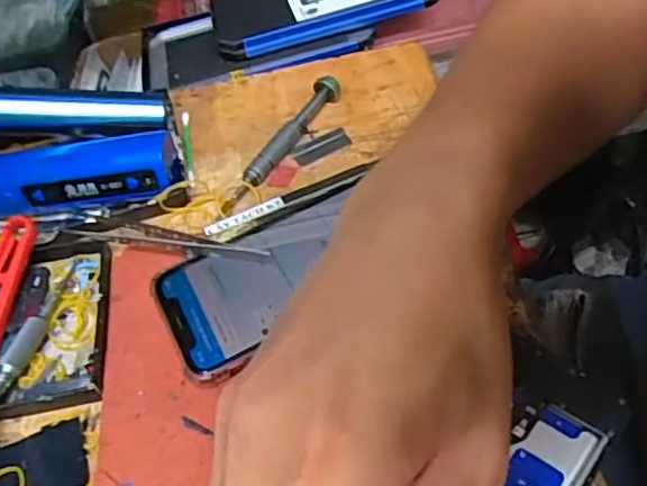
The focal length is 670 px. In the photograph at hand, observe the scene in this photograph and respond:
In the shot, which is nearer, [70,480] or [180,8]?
[70,480]

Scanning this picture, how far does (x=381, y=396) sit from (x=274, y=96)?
0.337 metres

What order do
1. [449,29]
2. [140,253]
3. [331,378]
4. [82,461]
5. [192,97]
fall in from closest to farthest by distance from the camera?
[331,378]
[82,461]
[140,253]
[192,97]
[449,29]

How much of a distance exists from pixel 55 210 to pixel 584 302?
0.388 metres

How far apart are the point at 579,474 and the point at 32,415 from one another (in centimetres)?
25.7

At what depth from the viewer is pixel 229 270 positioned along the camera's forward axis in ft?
1.189

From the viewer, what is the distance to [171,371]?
33.6 centimetres

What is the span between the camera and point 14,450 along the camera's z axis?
0.323 meters

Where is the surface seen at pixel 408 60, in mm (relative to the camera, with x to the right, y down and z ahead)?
(59, -128, 469)

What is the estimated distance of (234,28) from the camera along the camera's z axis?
552mm

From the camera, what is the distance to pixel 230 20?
0.551 meters

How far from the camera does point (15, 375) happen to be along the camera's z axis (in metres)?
0.333

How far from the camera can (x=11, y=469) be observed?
31.8cm

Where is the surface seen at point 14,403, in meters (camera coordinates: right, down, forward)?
(-0.153, 0.079, 0.334)

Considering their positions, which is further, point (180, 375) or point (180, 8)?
point (180, 8)

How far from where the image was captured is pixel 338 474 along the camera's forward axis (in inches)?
5.92

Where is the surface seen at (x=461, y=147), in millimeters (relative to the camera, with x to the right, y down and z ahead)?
(47, -32, 229)

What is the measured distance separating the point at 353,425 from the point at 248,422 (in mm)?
29

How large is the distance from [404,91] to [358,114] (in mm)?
36

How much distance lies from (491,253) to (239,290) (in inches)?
7.06

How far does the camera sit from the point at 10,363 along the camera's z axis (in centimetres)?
33.3

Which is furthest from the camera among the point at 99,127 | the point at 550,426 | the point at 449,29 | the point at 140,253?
the point at 449,29

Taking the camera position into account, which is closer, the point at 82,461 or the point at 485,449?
the point at 485,449
